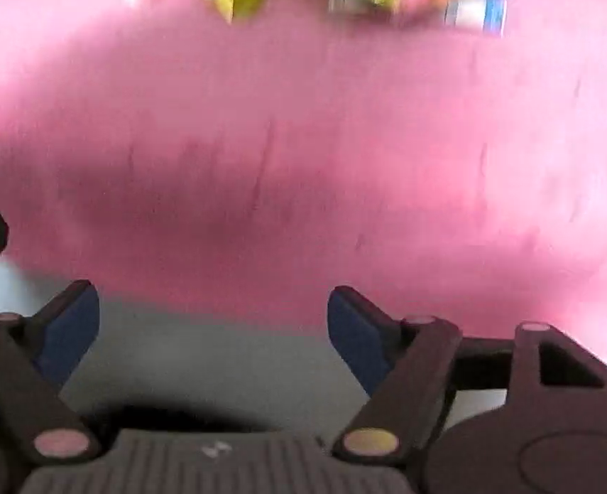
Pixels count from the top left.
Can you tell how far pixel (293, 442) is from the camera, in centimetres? approx. 6.1 centimetres
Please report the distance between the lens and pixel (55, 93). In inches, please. approx. 10.2 inches
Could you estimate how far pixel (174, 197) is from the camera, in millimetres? approx. 211 millimetres
